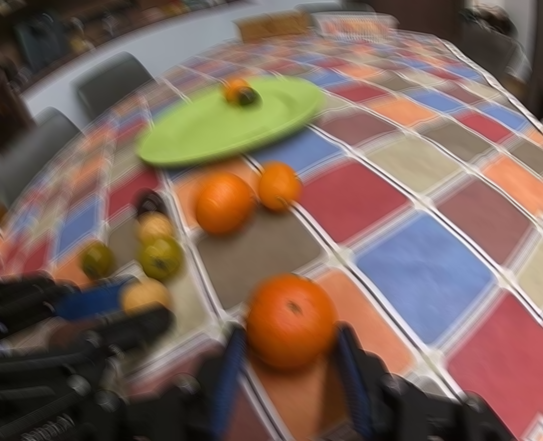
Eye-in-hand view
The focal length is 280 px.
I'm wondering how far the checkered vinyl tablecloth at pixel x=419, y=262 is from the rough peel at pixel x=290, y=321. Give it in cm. 8.8
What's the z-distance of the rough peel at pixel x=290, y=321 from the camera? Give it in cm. 9.9
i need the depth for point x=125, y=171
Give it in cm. 29.3
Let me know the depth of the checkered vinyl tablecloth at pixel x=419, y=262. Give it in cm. 13.9
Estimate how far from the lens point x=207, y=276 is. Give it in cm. 16.1
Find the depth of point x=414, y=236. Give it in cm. 15.1
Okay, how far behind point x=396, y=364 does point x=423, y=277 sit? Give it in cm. 2.8
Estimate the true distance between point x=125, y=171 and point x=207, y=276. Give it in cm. 21.1
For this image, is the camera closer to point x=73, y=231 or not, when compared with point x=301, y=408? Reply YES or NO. NO.
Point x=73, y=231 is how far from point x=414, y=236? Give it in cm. 31.2
